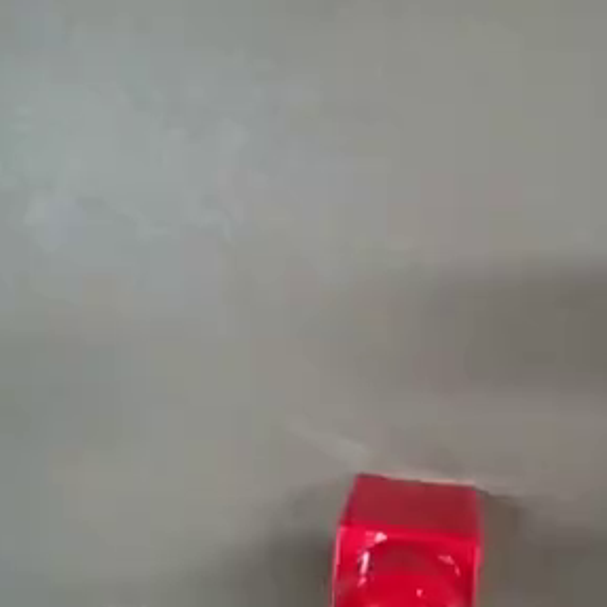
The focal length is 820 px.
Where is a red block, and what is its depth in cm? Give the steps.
Position in the image: (407, 580)
Opposite edges: (331, 579), (474, 594)
Apparent span = √((474 − 331)² + (594 − 579)²) = 144 px
Actual span ≈ 2.9 cm
Distance = focal length × actual span / apparent span = 820 × 2.9 / 144 = 16.5 cm
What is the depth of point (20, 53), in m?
0.189
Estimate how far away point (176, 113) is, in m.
0.190
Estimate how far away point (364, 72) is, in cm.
18.8
